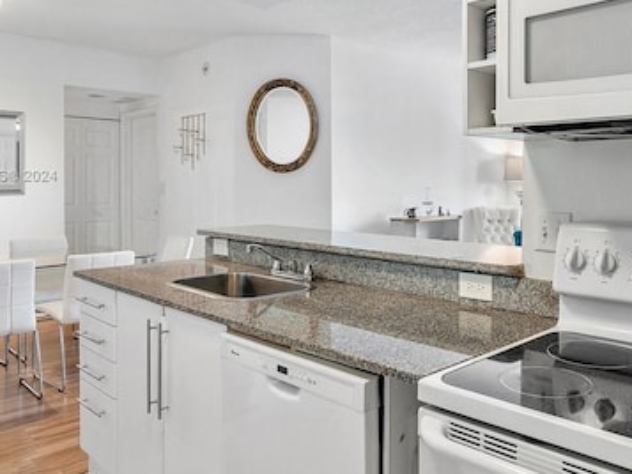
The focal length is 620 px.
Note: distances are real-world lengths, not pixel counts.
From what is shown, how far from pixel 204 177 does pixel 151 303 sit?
3.83m

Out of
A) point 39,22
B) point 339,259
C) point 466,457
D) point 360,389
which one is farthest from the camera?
point 39,22

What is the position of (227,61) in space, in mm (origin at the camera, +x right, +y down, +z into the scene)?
(-768, -1564, 5476)

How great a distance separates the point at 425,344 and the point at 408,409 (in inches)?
6.2

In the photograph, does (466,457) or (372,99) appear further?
(372,99)

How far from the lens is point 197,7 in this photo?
4.49 meters

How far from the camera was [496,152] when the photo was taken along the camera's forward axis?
23.1ft

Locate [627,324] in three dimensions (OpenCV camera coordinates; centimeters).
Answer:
(70, 20, 134)

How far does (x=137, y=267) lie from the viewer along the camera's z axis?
2.79 metres

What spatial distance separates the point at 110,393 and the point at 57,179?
12.4 ft

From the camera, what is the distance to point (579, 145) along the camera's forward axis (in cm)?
151

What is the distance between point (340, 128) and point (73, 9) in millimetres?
2255

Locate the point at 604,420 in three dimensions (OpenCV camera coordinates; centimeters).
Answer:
(45, 28, 94)

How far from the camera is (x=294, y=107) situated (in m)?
5.46

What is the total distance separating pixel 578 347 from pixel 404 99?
4960mm

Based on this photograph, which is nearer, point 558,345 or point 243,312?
point 558,345

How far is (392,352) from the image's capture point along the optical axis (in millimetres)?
1365

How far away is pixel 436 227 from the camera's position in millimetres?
6123

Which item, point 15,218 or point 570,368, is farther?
point 15,218

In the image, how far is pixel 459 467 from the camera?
42.3 inches

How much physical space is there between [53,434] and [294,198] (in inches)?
111

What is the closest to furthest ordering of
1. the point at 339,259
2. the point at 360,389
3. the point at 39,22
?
the point at 360,389, the point at 339,259, the point at 39,22

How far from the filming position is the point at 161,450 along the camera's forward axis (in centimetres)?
212
